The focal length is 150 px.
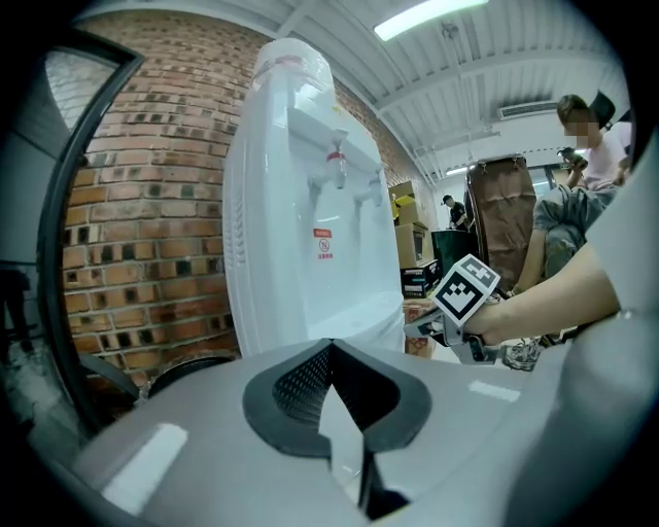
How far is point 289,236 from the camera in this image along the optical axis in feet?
0.468

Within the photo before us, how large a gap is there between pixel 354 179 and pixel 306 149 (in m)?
0.121

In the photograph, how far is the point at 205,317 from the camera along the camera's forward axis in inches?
15.08

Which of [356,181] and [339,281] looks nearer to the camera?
[339,281]

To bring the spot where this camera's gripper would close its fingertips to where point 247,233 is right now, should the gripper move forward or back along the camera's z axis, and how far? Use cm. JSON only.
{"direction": "forward", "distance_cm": 6.4}

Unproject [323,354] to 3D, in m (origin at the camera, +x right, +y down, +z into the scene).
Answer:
(-0.004, 0.060, 0.092)

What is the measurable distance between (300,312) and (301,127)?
0.792 ft

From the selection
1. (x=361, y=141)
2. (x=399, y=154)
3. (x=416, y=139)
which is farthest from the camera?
(x=416, y=139)

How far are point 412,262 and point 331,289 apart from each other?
2.255ft

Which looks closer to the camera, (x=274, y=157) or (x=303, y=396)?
(x=303, y=396)

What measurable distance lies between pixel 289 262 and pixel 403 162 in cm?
284.4

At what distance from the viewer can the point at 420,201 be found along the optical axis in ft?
2.706

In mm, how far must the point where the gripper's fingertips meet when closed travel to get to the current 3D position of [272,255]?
86

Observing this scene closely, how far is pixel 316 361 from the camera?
85 millimetres

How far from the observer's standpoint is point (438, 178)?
3716 mm

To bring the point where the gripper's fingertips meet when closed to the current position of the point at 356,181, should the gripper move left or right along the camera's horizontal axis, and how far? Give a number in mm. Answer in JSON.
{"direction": "right", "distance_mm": 47}

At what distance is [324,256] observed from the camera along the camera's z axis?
0.215 meters

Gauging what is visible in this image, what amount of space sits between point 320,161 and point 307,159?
0.028 meters

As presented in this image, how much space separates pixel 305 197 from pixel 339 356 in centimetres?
18.7

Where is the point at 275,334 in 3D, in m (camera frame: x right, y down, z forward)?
(-0.052, 0.069, 0.138)

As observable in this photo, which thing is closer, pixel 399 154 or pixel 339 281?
pixel 339 281

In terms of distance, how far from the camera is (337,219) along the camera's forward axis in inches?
9.45

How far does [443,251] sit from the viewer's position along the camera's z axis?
119.9 cm

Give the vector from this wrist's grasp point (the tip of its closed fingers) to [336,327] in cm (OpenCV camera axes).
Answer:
(0.0, 2.7, 7.4)

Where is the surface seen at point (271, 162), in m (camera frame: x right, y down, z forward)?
(-0.058, -0.100, 0.133)

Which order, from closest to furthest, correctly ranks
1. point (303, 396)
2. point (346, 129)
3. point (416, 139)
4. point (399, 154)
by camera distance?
point (303, 396) → point (346, 129) → point (399, 154) → point (416, 139)

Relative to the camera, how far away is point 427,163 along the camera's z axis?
3.222 meters
